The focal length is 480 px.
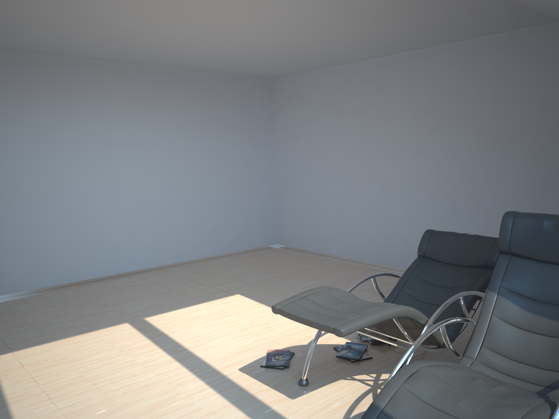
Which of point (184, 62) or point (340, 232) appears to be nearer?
point (184, 62)

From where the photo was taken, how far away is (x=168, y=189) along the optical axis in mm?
7202

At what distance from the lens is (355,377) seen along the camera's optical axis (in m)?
3.59

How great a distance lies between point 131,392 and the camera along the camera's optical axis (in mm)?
3453

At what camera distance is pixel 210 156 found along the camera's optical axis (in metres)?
7.65

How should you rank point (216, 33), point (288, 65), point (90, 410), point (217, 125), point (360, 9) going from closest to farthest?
point (90, 410)
point (360, 9)
point (216, 33)
point (288, 65)
point (217, 125)

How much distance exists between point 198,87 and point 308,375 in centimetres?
510

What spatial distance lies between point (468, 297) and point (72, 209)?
496cm

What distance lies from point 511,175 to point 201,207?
174 inches

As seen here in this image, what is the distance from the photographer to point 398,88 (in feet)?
21.2

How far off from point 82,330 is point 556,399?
4025 mm

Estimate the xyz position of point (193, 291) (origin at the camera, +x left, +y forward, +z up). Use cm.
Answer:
(106, 598, -101)

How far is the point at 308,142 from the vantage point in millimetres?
7852

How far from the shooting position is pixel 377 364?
3805 millimetres

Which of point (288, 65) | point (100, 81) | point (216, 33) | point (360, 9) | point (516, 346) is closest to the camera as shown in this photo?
point (516, 346)

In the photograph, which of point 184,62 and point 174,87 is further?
point 174,87

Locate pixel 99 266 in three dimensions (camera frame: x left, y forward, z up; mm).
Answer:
(2461, 6603, -778)

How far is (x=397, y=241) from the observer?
6.72 metres

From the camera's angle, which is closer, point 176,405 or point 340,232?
point 176,405

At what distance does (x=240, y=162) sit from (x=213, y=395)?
201 inches

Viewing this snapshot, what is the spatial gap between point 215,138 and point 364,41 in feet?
9.80

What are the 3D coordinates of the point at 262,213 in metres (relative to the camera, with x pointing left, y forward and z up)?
(0.29, 8.42, -0.07)

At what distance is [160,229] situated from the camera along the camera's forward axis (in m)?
7.16
